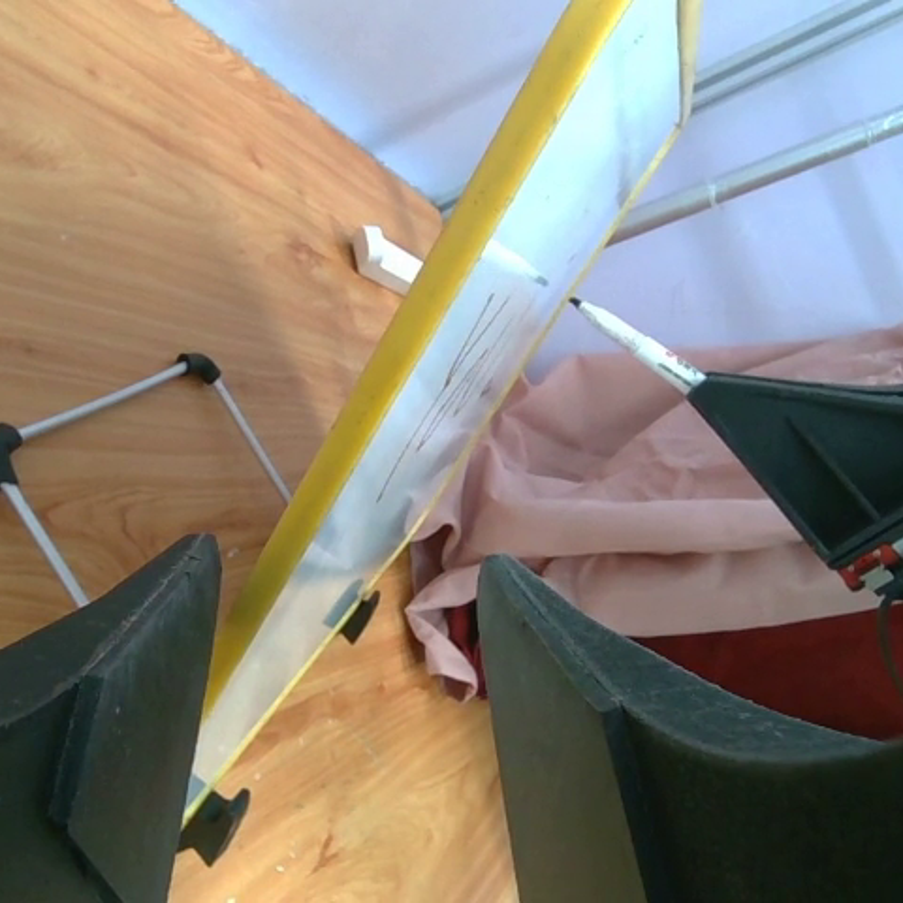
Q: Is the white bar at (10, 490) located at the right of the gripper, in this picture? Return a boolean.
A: False
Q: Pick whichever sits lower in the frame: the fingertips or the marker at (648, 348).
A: The fingertips.
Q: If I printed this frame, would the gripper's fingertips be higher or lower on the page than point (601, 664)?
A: Higher.
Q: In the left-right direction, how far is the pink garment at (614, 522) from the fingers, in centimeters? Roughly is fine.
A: 16 cm to the right.
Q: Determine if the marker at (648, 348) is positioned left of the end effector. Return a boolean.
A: False
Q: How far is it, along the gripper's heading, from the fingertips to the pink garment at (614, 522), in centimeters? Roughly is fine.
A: ~21 cm.
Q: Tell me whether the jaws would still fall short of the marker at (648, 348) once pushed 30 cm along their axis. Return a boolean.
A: False
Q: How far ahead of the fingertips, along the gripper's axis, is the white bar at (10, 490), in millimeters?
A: ~90 mm.
